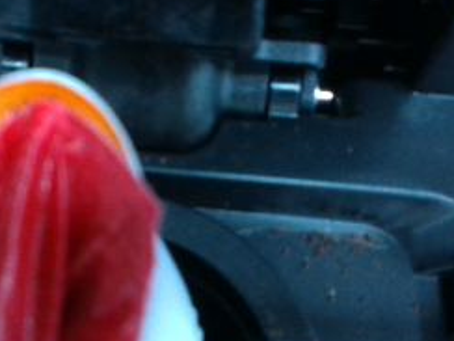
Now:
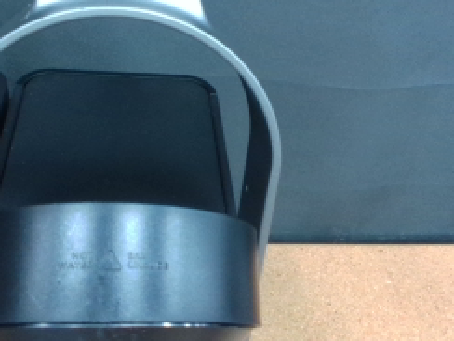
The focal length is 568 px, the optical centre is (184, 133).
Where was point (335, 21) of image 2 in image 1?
out of view
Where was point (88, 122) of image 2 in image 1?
out of view
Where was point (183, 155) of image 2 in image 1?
out of view
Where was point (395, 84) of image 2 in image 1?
out of view
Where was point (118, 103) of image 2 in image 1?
out of view
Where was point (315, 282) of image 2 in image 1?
out of view
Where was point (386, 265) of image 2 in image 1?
out of view
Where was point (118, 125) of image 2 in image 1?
out of view
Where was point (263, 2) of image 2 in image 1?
out of view
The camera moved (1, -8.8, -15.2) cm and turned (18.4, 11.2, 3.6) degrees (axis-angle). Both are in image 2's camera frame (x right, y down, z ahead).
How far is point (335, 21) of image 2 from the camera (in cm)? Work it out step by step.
In image 1: out of view, so can't triangulate
Depth ≈ 52.0 cm
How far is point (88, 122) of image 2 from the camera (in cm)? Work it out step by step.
In image 1: out of view, so can't triangulate
Depth ≈ 31.4 cm
